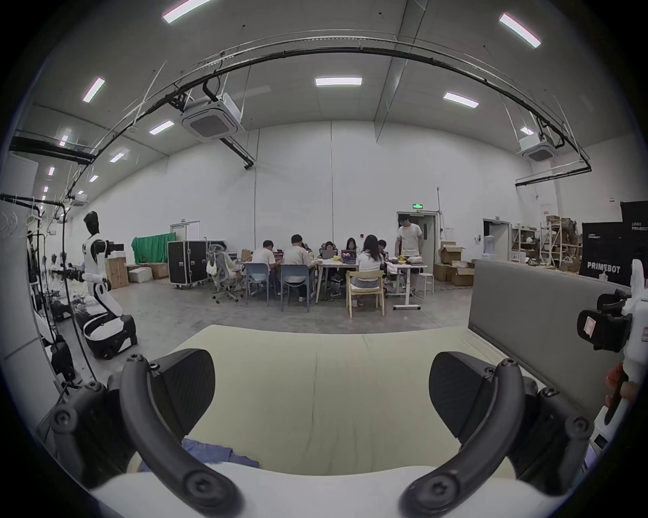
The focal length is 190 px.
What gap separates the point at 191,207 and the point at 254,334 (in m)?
7.003

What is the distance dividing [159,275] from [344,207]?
7002 mm

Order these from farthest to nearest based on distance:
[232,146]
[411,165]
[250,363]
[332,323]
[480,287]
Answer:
[411,165] > [232,146] > [332,323] > [480,287] > [250,363]

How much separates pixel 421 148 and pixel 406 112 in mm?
1363

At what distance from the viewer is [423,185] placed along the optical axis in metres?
5.517

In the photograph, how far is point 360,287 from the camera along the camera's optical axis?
2.847 m

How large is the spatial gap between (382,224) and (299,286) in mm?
3659

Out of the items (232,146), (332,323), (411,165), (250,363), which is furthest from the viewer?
(411,165)

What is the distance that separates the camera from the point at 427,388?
2.067ft

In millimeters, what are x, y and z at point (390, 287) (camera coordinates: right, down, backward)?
(1583, 645, -4354)

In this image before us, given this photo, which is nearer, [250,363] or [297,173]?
[250,363]

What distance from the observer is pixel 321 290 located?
4.334 metres

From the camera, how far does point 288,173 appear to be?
18.779ft

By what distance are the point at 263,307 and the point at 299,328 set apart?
112.2 centimetres

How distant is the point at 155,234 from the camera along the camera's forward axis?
237.65 inches

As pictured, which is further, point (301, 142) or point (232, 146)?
point (301, 142)

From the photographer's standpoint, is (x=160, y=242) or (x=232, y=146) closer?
(x=232, y=146)

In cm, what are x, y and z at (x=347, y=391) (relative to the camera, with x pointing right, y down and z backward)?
(9.6, 55.4, -68.4)

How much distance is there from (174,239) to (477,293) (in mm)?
8590

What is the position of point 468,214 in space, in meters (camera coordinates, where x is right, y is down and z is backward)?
(5.169, -1.615, -5.502)

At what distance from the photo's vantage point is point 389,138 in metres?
5.422

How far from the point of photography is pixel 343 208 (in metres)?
5.744

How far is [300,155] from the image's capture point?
565.4 cm
